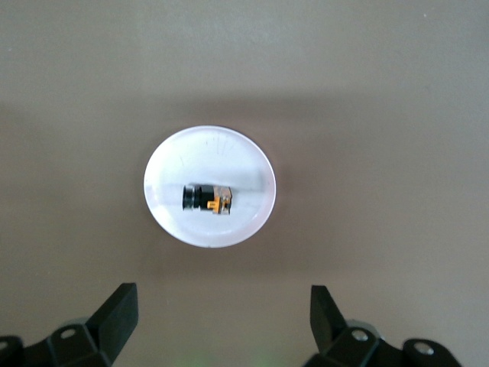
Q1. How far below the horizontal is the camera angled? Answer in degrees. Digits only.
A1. 68

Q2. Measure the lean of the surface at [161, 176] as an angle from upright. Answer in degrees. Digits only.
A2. 74

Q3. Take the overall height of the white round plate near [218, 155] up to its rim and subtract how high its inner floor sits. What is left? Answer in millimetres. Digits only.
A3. 14

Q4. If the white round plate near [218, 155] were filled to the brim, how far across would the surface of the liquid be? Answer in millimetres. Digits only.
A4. 175

